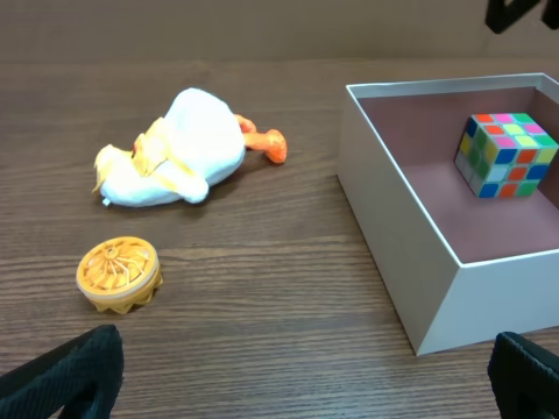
the spot at (44,272) range from camera (millimeters) = 289
the spot at (149,176) → the spot at (402,180) length (millimeters) = 196
depth reading for the spot at (149,176) (millimeters) = 309
range offset the spot at (490,35) behind the spot at (402,180) (millimeters) = 339
camera-nearest of the spot at (112,93) and the spot at (333,398) = spot at (333,398)
estimated 3D distance, the spot at (490,35) to the spot at (422,115) (millimeters) = 350
